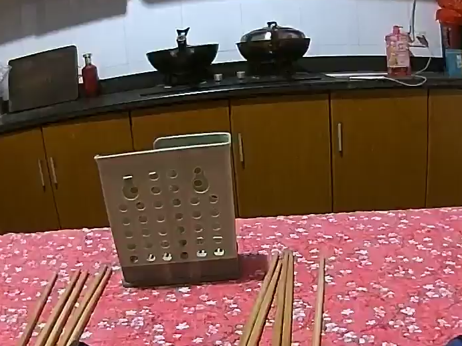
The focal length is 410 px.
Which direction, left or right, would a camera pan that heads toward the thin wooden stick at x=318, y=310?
right
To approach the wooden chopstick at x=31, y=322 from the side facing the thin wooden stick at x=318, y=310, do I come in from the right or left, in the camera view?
right
